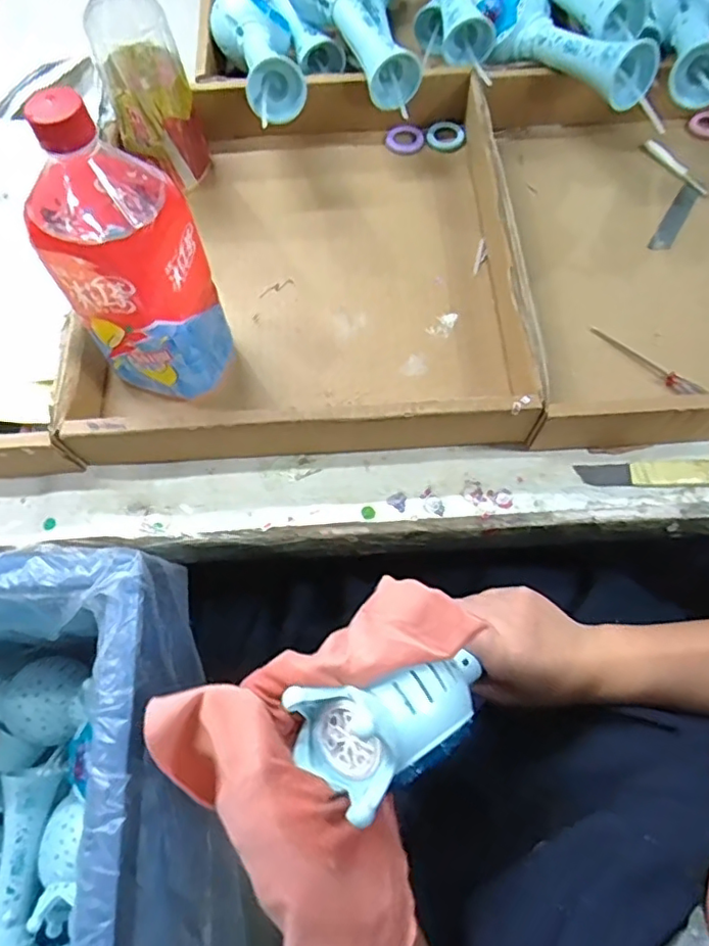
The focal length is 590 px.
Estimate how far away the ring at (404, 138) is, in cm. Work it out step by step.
Edge pixels: (384, 140), (424, 140)
True size ≈ 4.1 cm
Size in the image = 424 − 384 = 40 px
Distance from the camera = focal length × true size / size in the image = 590 × 4.1 / 40 = 60.5 cm
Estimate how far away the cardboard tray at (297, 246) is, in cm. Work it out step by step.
Edge pixels: (61, 351), (542, 348)
True size ≈ 41.4 cm
Size in the image = √((542 − 61)² + (351 − 348)²) = 481 px
Distance from the camera = focal length × true size / size in the image = 590 × 41.4 / 481 = 50.8 cm
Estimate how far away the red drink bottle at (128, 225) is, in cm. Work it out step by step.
Edge pixels: (29, 99), (218, 384)
True size ≈ 22.8 cm
Size in the image = √((218 − 29)² + (384 − 99)²) = 342 px
Distance from the camera = focal length × true size / size in the image = 590 × 22.8 / 342 = 39.3 cm
